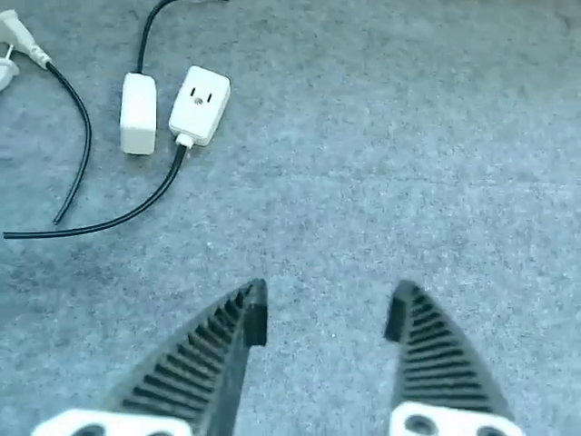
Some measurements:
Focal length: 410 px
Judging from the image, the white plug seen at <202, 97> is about 0.054 m long.
